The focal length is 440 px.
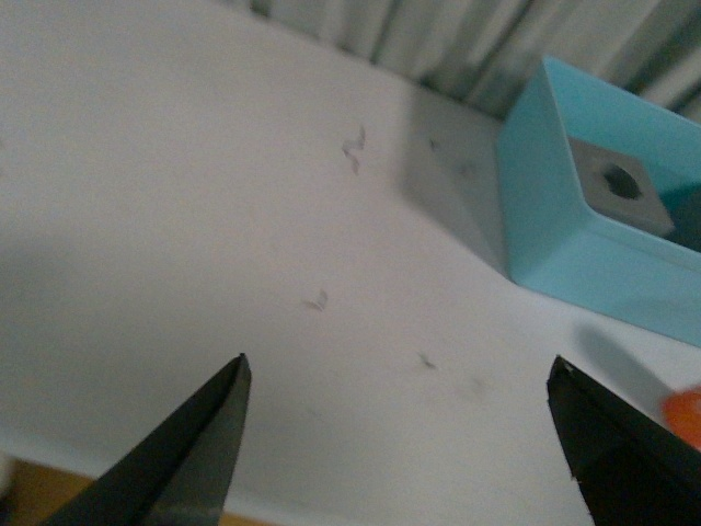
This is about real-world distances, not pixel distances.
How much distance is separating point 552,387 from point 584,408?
0.039ft

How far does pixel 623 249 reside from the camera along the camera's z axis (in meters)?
0.340

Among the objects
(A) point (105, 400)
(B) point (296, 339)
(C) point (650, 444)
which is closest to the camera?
(C) point (650, 444)

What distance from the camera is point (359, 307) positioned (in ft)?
1.090

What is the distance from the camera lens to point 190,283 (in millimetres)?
301

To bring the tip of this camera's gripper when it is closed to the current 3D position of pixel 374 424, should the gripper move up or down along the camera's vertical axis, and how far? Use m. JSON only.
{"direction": "down", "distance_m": 0.079}

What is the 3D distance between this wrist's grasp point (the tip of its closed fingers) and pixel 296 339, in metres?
0.206

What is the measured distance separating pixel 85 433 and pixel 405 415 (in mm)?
189

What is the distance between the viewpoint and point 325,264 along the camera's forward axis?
1.135ft

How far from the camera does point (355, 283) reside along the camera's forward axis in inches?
13.56

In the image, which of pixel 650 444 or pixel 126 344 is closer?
pixel 650 444

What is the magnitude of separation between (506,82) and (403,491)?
0.460 m

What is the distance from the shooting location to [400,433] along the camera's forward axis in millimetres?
284

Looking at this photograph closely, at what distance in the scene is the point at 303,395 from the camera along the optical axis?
0.279m

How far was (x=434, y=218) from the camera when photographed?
417 millimetres

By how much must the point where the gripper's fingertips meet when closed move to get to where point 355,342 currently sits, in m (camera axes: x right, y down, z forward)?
(-0.005, 0.031, 0.212)

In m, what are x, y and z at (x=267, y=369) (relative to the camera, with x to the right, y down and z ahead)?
(-0.053, 0.064, 0.282)

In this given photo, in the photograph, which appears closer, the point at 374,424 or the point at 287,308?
the point at 374,424

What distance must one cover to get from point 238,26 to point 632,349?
0.535 meters

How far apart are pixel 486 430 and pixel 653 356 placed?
218 millimetres

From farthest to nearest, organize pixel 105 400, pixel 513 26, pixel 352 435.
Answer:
pixel 513 26
pixel 352 435
pixel 105 400

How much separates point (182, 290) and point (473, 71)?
41.7 cm

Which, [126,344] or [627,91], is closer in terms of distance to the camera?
[126,344]

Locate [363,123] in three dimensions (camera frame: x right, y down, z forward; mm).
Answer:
(14, -156, 467)

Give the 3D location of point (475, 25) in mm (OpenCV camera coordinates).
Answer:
(136, -264, 470)

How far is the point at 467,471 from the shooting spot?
28.3 cm

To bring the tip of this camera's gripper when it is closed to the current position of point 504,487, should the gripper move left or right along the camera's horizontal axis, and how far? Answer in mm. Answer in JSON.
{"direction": "right", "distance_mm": 92}
